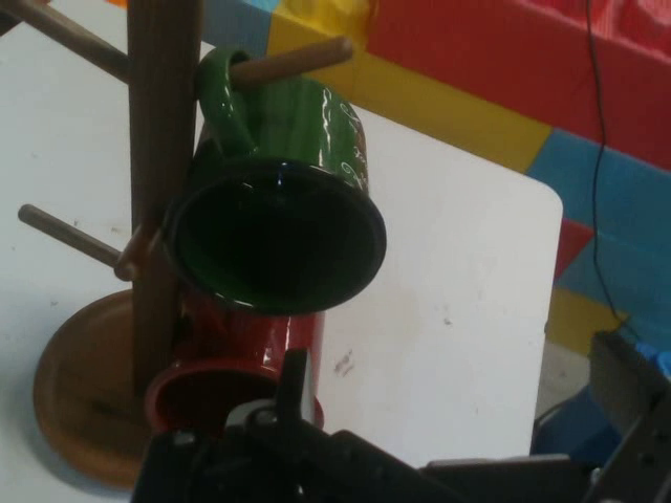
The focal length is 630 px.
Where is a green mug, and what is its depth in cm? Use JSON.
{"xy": [276, 227], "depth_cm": 32.0}
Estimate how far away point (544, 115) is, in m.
0.905
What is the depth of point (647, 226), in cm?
98.0
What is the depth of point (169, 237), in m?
0.259
